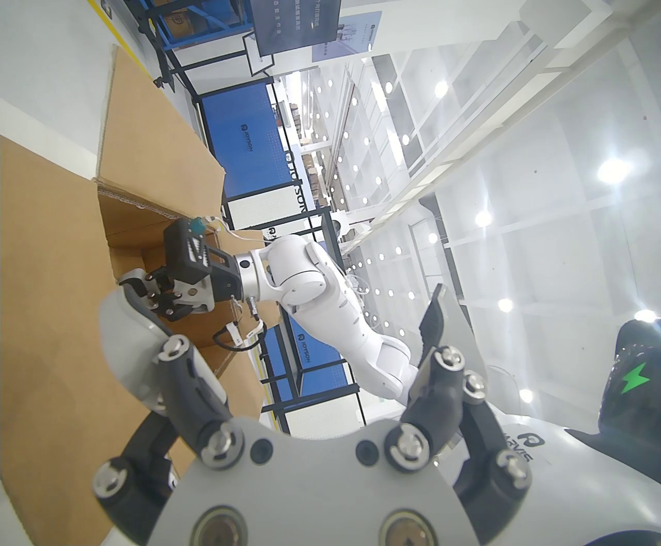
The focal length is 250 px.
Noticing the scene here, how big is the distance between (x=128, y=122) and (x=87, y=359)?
206 millimetres

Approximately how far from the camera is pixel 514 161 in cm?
370.8

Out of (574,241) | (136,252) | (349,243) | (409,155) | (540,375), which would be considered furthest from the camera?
(349,243)

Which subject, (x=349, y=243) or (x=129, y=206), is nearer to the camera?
(x=129, y=206)

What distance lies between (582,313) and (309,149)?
18.657 feet

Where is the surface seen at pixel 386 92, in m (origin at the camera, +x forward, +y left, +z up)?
(4.906, -1.448, 3.775)

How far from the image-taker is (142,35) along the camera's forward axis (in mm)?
2006

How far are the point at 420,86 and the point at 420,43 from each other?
1583 mm

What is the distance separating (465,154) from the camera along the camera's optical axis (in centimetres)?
437.4

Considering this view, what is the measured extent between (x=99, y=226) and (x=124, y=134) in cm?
9.3

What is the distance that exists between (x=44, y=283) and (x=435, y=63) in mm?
5841

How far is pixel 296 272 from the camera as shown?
1.207ft

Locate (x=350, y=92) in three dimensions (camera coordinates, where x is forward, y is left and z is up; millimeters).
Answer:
(5075, -729, 3902)

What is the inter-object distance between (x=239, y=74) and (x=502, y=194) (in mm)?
4372

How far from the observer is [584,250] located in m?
3.13

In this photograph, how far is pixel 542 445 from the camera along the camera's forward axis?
1.050ft

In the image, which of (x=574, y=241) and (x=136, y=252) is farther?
(x=574, y=241)

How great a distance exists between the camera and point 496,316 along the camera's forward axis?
14.506 feet

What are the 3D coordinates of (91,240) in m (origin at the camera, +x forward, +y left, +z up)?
(0.170, 0.162, 0.026)

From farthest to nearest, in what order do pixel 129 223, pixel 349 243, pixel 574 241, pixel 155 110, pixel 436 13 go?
pixel 349 243 → pixel 574 241 → pixel 436 13 → pixel 129 223 → pixel 155 110

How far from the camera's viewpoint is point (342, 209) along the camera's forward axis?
21.074ft

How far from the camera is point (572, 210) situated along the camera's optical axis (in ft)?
10.38

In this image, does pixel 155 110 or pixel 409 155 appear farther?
pixel 409 155
